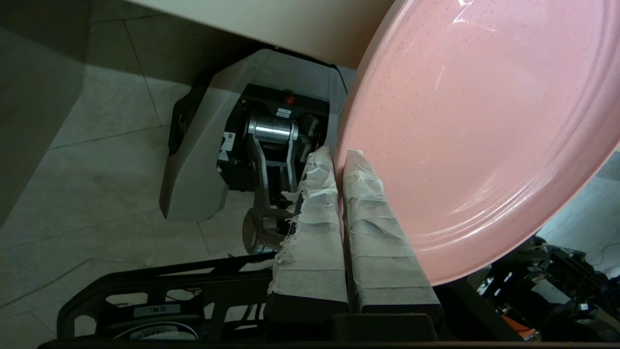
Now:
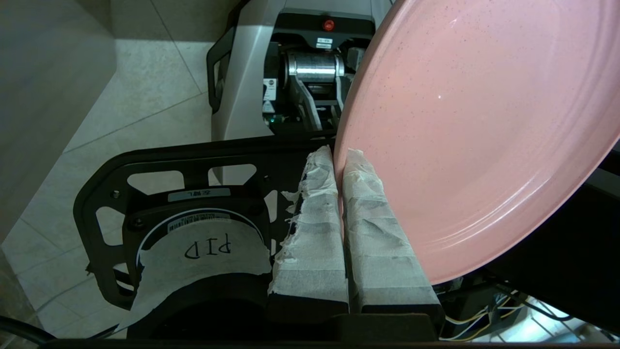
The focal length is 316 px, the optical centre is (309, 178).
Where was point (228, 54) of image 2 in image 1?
[195, 108]
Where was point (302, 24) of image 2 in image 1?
[266, 95]
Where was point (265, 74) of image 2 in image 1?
[226, 129]
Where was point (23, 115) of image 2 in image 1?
out of view
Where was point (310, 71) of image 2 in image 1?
[267, 130]
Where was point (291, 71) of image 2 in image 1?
[250, 129]
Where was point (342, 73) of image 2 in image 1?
[295, 137]
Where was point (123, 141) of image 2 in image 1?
[70, 156]
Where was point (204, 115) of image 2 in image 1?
[160, 146]
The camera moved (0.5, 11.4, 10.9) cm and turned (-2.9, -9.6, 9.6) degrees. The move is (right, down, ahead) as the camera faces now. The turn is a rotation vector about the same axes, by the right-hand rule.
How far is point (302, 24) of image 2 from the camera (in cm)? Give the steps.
In image 1: (266, 95)
Lens distortion: small
Without the rotation = (266, 95) rotated by (2.9, 9.6, -9.6) degrees = (304, 83)
Disparity in y = 83 − 24 = 59 px
Pixels from centre = 83 − 178 = -95 px
Depth = (focal length × move down − pixels from centre × move ahead) / disparity = (316 × 11.4 − (-95) × 10.9) / 59 = (3602.4 − (-1035.5)) / 59 = 4637.9 / 59 = 78.6 cm
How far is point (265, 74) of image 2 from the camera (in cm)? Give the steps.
In image 1: (226, 129)
Lens distortion: small
Without the rotation = (226, 129) rotated by (2.9, 9.6, -9.6) degrees = (272, 124)
Disparity in y = 124 − 74 = 50 px
Pixels from centre = 124 − 178 = -54 px
Depth = (focal length × move down − pixels from centre × move ahead) / disparity = (316 × 11.4 − (-54) × 10.9) / 50 = (3602.4 − (-588.6)) / 50 = 4191 / 50 = 83.8 cm
